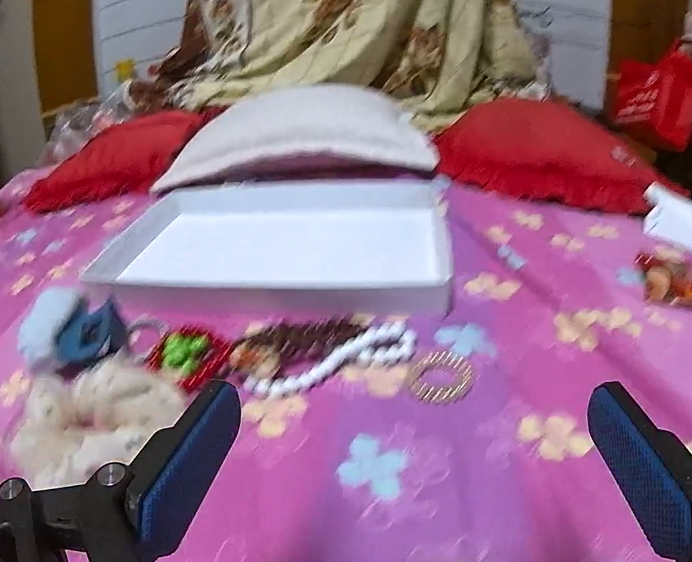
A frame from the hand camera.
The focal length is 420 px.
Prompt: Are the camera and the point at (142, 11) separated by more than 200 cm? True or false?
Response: false

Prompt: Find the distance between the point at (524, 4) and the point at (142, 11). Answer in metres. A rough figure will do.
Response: I'd say 1.26 m.

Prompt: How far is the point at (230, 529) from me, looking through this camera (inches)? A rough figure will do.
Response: Approximately 7 in.

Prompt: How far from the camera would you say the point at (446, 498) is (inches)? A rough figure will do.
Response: Looks like 7 in.

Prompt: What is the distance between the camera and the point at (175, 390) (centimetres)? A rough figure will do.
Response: Its depth is about 23 cm.

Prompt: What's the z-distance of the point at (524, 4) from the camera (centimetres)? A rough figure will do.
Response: It's about 99 cm away.

